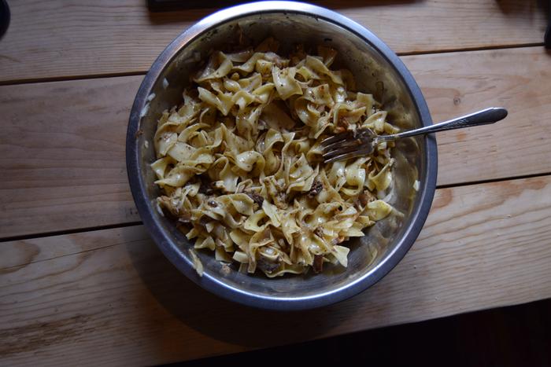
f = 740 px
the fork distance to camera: 735 millimeters
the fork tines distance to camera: 744 millimeters
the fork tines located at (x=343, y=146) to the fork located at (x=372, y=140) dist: 30 millimeters
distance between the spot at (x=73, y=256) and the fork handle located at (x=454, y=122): 396 millimeters
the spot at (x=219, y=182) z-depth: 730 millimeters
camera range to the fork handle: 701 millimeters
